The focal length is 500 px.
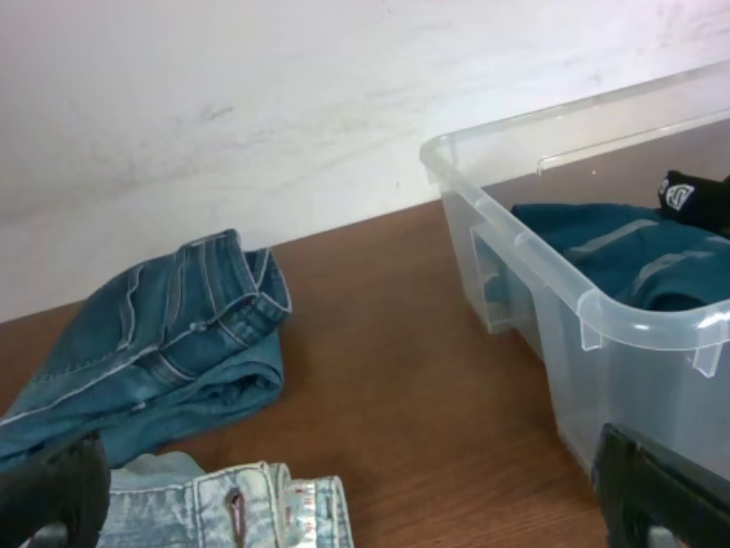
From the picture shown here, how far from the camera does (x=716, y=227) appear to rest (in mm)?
345

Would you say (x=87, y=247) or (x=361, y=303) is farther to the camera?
(x=87, y=247)

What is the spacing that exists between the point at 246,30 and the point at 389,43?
15.5cm

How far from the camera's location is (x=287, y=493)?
25.2 cm

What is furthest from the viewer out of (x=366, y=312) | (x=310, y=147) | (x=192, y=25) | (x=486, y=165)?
(x=310, y=147)

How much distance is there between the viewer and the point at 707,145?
1.395 ft

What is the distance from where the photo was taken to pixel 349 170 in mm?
606

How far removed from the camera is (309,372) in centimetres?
39.5

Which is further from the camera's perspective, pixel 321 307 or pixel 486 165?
pixel 321 307

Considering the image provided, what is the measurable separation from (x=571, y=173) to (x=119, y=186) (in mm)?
474

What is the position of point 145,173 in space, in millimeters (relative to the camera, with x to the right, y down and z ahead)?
(-249, -114, 562)

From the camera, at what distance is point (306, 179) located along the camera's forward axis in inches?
23.64

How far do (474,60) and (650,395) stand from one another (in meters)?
0.48

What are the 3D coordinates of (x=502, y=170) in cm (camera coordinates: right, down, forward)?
(10.9, -8.2, 40.0)

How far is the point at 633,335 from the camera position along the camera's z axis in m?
0.17

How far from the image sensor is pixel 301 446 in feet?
1.08

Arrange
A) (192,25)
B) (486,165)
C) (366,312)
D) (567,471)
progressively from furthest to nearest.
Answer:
(192,25) → (366,312) → (486,165) → (567,471)

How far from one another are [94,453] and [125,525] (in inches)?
7.44

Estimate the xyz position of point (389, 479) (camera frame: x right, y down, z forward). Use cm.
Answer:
(1.4, 12.1, 29.4)

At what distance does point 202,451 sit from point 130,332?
5.11 inches

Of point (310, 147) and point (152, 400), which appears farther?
point (310, 147)

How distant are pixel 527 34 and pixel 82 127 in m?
0.51

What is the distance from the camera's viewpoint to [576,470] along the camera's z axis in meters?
0.27
